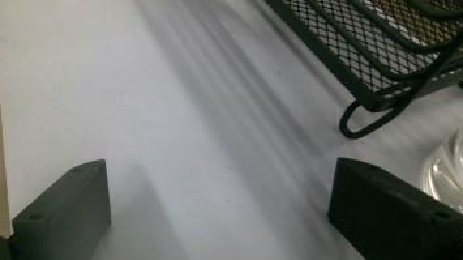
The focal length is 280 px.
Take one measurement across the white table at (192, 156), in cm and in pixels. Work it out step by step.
Real span: about 17.0 cm
Opposite edges: (5, 156), (425, 156)
Span in the image = 425 - 5 = 420 px
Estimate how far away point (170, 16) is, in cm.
16.2
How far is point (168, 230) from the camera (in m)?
0.100
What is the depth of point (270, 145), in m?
0.115
